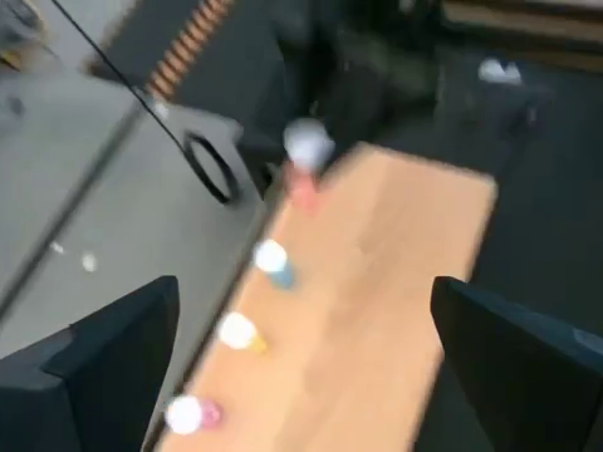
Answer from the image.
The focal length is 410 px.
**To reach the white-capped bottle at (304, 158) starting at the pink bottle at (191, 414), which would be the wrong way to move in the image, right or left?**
Left.

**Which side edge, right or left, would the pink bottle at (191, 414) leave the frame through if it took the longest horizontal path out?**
Right.

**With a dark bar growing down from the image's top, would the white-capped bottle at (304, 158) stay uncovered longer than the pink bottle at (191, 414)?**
No.

